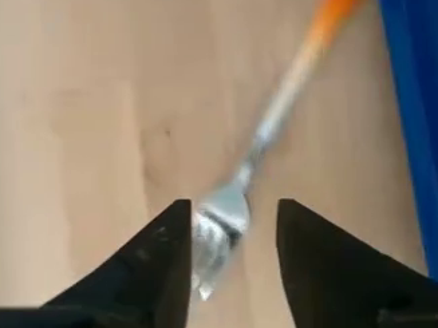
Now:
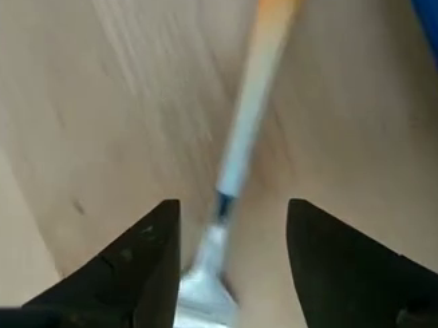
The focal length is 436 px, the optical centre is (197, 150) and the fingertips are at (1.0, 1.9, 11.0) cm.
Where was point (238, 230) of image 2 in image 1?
[262, 169]
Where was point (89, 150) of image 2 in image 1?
[184, 98]
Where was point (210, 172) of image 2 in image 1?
[255, 127]
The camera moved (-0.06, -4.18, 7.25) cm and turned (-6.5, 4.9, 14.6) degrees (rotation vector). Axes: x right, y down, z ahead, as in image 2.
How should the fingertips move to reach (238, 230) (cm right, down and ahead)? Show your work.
Match in image 1: (262, 169)
Lens distortion: small
With the camera's turn undone = (262, 169) rotated by (6.5, -4.9, -14.6) degrees = (221, 108)
Shift in y = 108 - 230 = -122 px
Pixels from centre = 108 - 150 = -42 px
Depth = (focal length × move down - pixels from centre × move ahead) / shift = (436 × (-4.18) - (-42) × 7.25) / (-122) = (-1822.48 - (-304.5)) / (-122) = -1517.98 / (-122) = 12.4 cm
Right of the camera = (x - centre x) × depth / focal length = (238 - 197) × 12.4 / 436 = 1.2 cm
Down from the camera = (y - centre y) × depth / focal length = (230 - 150) × 12.4 / 436 = 2.3 cm
From the fingertips = (right, down, depth) - fingertips = (1.2, 2.3, 12.4) - (1.0, 1.9, 11.0) = (0.2, 0.4, 1.4) cm
If I closed now, would that point be between the fingertips? maybe
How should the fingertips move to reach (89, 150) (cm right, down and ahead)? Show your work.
Match in image 1: (184, 98)
Lens distortion: small
With the camera's turn undone = (184, 98) rotated by (6.5, -4.9, -14.6) degrees = (127, 57)
Shift in y = 57 - 150 = -93 px
Pixels from centre = 57 - 150 = -93 px
Depth = (focal length × move down - pixels from centre × move ahead) / shift = (436 × (-4.18) - (-93) × 7.25) / (-93) = (-1822.48 - (-674.25)) / (-93) = -1148.23 / (-93) = 12.3 cm
Right of the camera = (x - centre x) × depth / focal length = (89 - 197) × 12.3 / 436 = -3.0 cm
Down from the camera = (y - centre y) × depth / focal length = (150 - 150) × 12.3 / 436 = 0.0 cm
From the fingertips = (right, down, depth) - fingertips = (-3.0, 0.0, 12.3) - (1.0, 1.9, 11.0) = (-4.0, -1.9, 1.3) cm
If I closed now, would that point be between the fingertips? no
